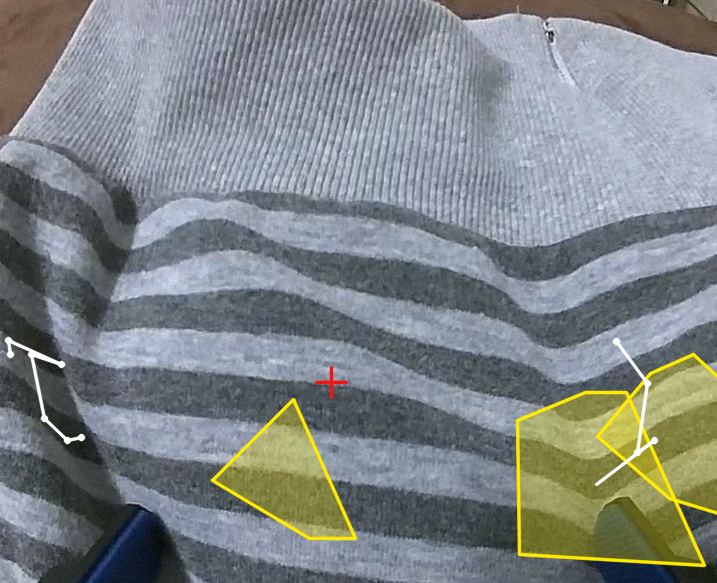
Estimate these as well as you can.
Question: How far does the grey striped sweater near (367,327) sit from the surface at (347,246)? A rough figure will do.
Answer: ~0.02 meters

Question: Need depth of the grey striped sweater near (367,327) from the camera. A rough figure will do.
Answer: ~0.12 meters

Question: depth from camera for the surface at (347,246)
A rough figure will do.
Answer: ~0.13 meters

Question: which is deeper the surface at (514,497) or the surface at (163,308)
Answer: The surface at (163,308)

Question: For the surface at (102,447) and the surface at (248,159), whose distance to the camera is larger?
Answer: The surface at (248,159)

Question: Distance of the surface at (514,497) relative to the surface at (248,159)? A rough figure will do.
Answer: ~0.11 meters

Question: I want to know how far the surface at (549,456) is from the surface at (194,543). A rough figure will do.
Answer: ~0.08 meters

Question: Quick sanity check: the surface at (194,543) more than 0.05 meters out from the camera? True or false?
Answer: True

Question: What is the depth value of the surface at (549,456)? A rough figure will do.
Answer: ~0.11 meters

